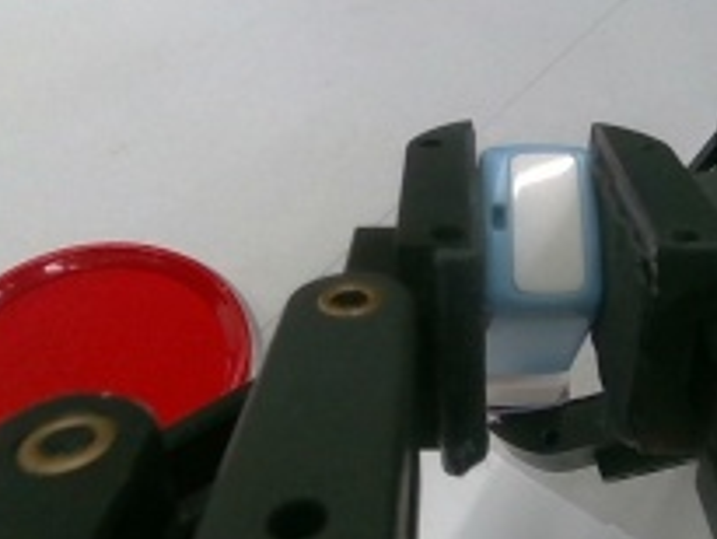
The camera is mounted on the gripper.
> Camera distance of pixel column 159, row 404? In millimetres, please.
roughly 196 mm
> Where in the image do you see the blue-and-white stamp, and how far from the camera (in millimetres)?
column 540, row 253, 104 mm
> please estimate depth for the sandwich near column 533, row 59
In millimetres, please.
not found
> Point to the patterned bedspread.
patterned bedspread not visible
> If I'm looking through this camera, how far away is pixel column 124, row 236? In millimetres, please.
roughly 247 mm
